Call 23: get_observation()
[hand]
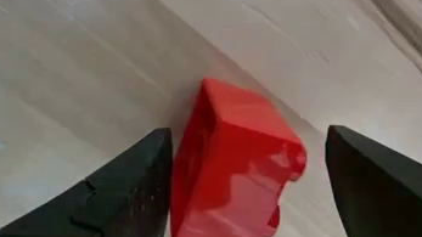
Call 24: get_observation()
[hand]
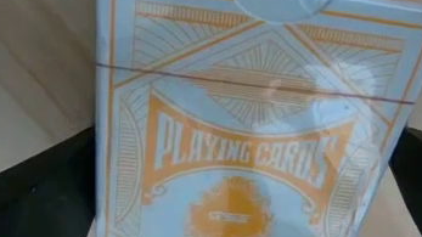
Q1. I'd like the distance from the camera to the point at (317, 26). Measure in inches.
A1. It's 2.6 in away.

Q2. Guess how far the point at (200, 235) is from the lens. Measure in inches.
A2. It's about 3.7 in away.

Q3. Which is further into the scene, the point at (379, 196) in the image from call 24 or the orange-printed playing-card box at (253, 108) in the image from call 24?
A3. It would be the point at (379, 196) in the image from call 24.

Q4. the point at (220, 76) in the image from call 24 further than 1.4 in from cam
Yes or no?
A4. Yes

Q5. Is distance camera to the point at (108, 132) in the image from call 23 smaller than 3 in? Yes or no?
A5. No

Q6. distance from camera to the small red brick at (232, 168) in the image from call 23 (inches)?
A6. Looks like 3.3 in.

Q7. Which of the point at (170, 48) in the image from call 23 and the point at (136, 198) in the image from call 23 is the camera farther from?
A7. I'd go with the point at (170, 48) in the image from call 23.

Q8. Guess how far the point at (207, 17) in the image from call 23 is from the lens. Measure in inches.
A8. Approximately 3.9 in.

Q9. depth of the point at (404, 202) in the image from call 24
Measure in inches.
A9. The point at (404, 202) in the image from call 24 sits about 4.1 in away.

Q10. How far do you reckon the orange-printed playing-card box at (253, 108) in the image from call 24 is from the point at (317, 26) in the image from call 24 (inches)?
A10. It's about 0.8 in.

